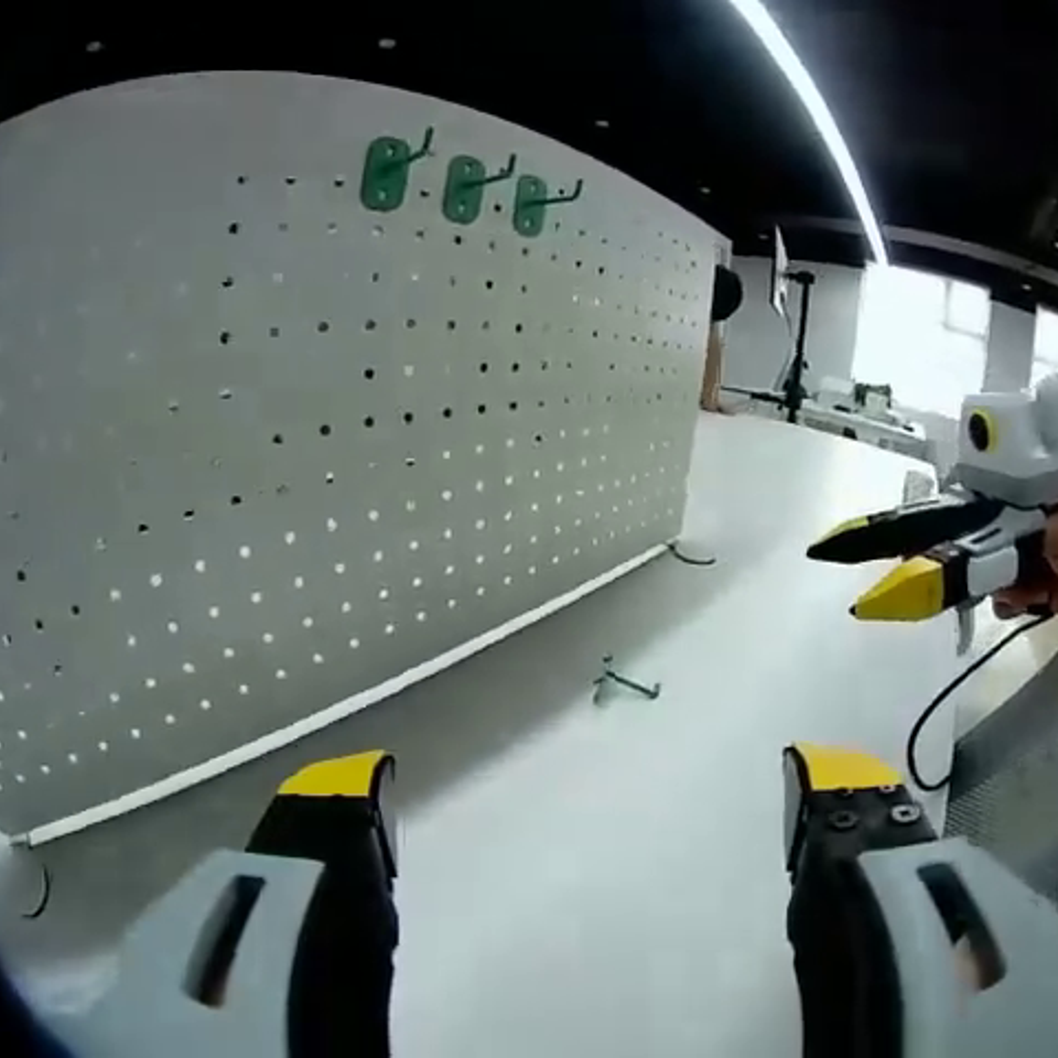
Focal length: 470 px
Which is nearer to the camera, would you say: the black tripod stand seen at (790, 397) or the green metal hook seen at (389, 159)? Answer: the green metal hook
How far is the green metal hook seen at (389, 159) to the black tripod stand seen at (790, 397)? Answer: 88.9 inches
